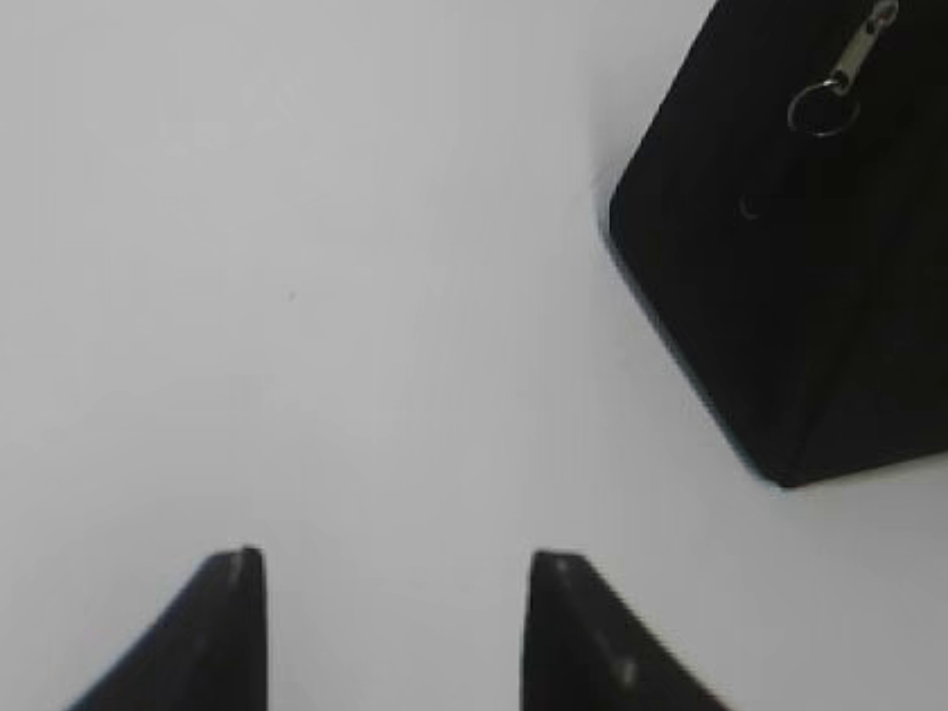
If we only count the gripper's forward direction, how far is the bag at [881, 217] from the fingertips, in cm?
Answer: Roughly 25.8 cm
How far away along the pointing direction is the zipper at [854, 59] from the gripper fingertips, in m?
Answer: Roughly 0.282 m
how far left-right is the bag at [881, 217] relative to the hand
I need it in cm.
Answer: Right 16.3 cm
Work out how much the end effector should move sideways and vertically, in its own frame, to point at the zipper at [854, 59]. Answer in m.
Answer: Right 0.157 m, up 0.025 m
